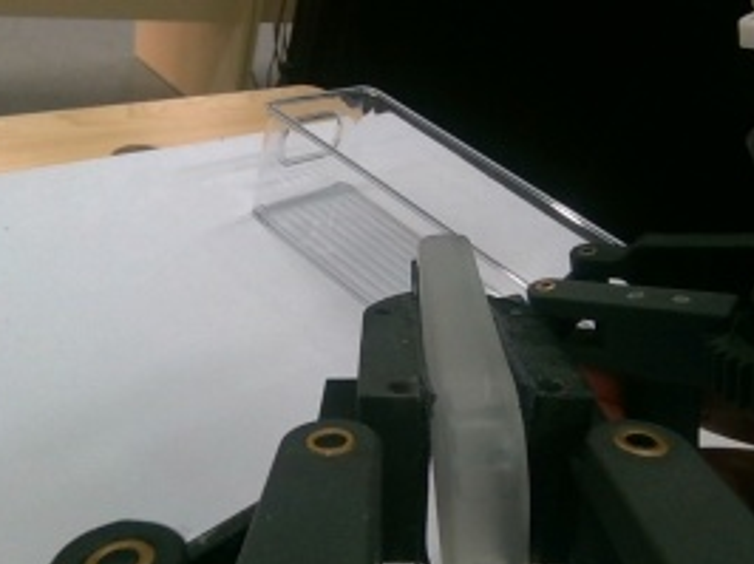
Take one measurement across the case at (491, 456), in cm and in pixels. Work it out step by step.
Physical size ≈ 1.2 cm
Edges: (431, 461), (525, 454)
Size in pixels = √((525 - 431)² + (461 - 454)²) = 94 px
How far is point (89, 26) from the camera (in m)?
2.132
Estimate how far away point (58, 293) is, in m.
0.299
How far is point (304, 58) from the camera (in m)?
1.448
